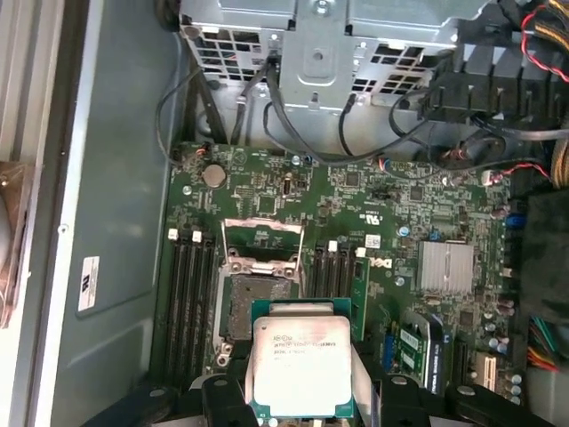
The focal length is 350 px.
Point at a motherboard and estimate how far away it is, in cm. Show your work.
Position in the image: (265, 224)
Edges: (160, 265), (506, 279)
Size in the image = √((506 − 160)² + (279 − 265)²) = 346 px
Real size ≈ 30.5 cm
Depth = focal length × real size ÷ size in the image = 350 × 30.5 ÷ 346 = 30.9 cm
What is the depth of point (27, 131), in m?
0.34
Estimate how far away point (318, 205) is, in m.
0.31
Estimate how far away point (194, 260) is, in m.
0.31
